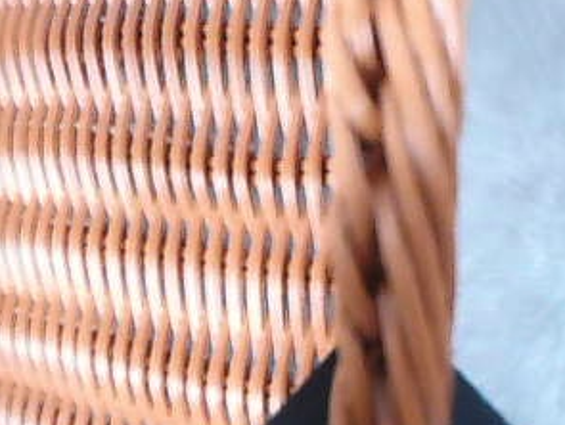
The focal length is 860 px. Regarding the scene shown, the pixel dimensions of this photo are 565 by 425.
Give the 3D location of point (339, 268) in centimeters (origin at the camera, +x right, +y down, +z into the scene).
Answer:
(0.6, 0.6, 9.1)

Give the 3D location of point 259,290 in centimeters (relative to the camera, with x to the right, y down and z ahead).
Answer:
(-0.5, 1.7, 19.0)

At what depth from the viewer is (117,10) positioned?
0.21 meters

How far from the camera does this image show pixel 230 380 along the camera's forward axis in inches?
7.72

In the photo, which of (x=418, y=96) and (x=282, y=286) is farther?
(x=282, y=286)

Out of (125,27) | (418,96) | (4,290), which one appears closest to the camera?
(418,96)

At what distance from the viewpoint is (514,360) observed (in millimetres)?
227

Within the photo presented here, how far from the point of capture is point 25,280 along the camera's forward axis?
0.763 feet

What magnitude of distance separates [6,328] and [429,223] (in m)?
0.18

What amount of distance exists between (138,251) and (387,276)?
130 millimetres

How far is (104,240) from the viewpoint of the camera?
8.54 inches

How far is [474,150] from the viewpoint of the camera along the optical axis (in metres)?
0.22

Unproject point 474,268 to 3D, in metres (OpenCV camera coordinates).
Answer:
(0.051, 0.015, 0.227)

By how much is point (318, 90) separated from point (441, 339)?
100 mm

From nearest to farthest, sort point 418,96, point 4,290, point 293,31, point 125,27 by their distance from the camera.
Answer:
point 418,96 → point 293,31 → point 125,27 → point 4,290

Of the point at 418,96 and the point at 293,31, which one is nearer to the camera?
the point at 418,96

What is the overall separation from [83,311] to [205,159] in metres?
0.05

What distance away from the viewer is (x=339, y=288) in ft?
0.30

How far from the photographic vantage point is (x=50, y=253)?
226mm

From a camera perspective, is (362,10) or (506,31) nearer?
(362,10)

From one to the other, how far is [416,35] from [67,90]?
151 mm

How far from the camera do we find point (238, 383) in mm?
194

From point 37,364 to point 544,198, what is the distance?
0.14m
